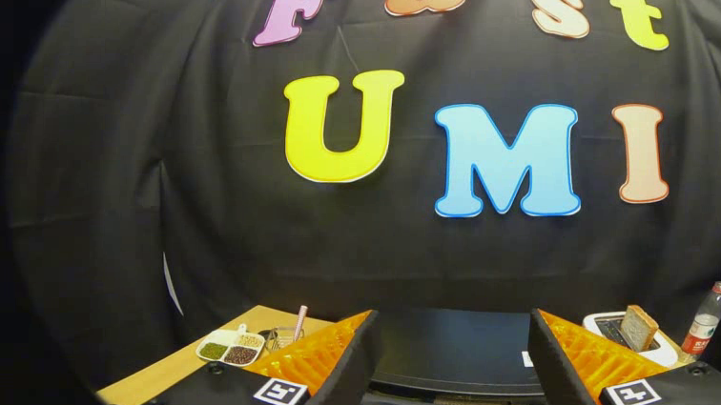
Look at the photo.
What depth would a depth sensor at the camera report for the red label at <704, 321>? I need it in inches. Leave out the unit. 9.9
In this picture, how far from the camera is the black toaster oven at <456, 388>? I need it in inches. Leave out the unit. 10.7
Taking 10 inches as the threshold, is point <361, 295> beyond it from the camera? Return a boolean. true
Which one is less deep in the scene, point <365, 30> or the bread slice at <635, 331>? bread slice at <635, 331>
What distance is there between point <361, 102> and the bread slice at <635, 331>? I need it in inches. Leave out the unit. 32.0
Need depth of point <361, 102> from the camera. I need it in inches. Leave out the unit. 29.1
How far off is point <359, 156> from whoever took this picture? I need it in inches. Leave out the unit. 29.0
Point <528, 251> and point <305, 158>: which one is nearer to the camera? point <528, 251>
